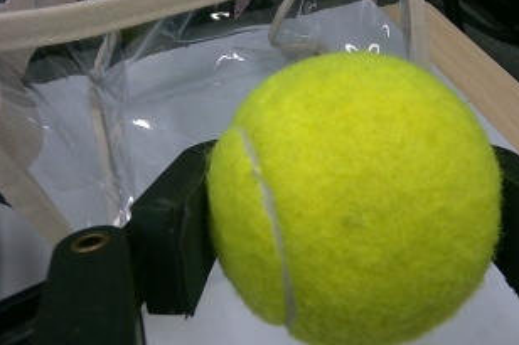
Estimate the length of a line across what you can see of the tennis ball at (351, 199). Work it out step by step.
Actual span ~ 5.8 cm
Edges: (209, 199), (499, 199)
Span in pixels = 499 - 209 = 290 px
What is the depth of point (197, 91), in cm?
37.6
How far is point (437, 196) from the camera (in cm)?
6.3
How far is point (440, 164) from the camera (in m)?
0.065
